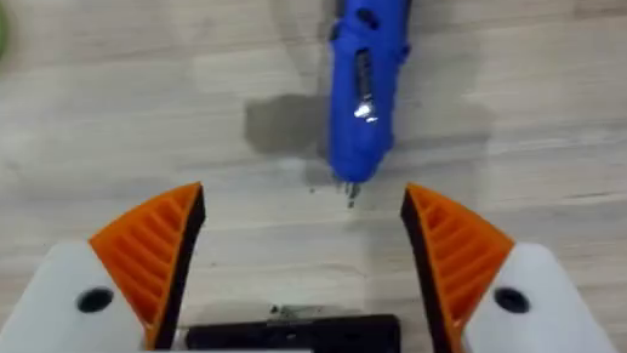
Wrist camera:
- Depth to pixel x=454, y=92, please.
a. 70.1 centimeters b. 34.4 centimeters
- b.
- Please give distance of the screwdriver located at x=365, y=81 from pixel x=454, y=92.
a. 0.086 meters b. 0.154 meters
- a.
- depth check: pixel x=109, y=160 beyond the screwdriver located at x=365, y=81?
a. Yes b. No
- a.
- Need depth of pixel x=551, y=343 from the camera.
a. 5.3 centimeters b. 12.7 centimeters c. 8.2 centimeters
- c.
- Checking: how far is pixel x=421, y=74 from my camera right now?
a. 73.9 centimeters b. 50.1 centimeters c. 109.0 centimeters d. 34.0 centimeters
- d.
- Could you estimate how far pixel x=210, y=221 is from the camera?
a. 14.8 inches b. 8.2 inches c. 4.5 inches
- a.
